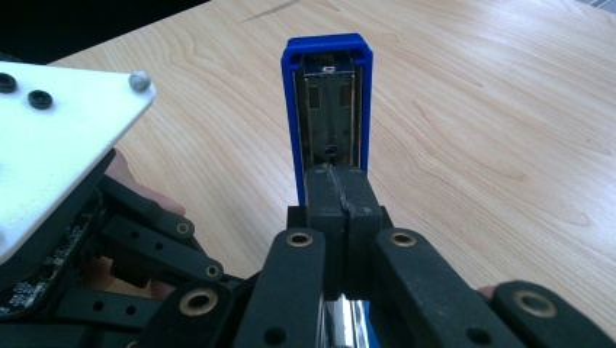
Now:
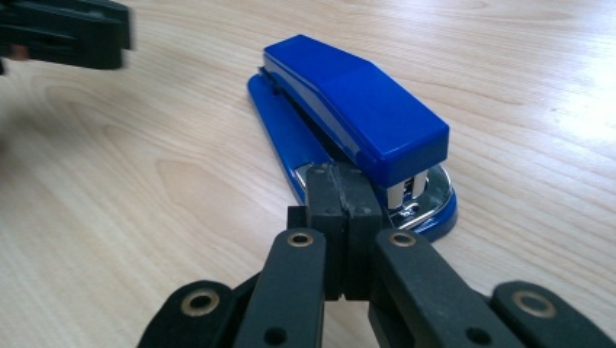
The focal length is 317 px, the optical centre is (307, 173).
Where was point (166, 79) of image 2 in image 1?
[214, 199]
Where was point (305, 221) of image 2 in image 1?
on the gripper
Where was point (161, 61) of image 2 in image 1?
[215, 169]
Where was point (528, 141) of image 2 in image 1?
out of view
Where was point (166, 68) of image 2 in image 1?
[217, 183]
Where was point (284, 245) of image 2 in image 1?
on the gripper
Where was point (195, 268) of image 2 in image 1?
out of view
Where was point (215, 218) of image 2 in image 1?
out of view
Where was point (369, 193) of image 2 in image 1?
on the gripper
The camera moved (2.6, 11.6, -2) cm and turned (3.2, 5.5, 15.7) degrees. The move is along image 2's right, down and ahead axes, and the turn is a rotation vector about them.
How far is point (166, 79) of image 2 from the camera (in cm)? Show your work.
Match in image 1: (214, 199)
Lens distortion: small
With the camera's turn undone = (214, 199) rotated by (-3.2, -5.5, -15.7) degrees = (193, 247)
Parallax in y = 247 − 79 = 168 px
Pixels from centre = 247 − 173 = 74 px
Depth = (focal length × move down − pixels from centre × move ahead) ÷ parallax = (317 × 11.6 − 74 × (-2)) ÷ 168 = (3677.2 − (-148)) ÷ 168 = 3825.2 ÷ 168 = 22.8 cm
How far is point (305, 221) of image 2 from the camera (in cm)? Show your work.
Match in image 1: it moves with the camera, so can't triangulate
Estimated depth ≈ 8.4 cm
